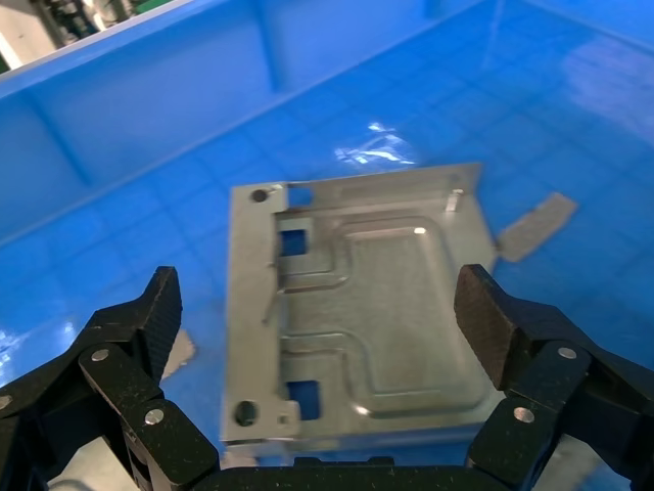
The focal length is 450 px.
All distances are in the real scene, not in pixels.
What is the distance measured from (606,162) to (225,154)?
29.2cm

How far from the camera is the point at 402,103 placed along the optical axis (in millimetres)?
401

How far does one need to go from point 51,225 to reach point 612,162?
429 mm

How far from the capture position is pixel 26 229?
33.4cm

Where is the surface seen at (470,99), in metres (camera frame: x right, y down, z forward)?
(0.123, -0.126, 0.398)

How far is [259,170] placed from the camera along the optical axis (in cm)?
36.1

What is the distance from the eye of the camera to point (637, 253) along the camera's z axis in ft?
0.950

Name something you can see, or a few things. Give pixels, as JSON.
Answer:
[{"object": "blue bin", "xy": [6, 205]}]

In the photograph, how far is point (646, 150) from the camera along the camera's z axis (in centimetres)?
34.4

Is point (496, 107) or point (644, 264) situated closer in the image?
point (644, 264)

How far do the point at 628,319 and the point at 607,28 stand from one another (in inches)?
12.60

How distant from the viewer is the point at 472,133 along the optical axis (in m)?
0.370

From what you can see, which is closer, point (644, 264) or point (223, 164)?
point (644, 264)

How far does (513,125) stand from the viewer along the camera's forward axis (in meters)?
0.372

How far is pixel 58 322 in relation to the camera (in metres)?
0.281

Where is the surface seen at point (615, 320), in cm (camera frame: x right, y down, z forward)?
(16.0, 4.2, 26.1)

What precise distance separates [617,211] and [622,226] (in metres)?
0.013
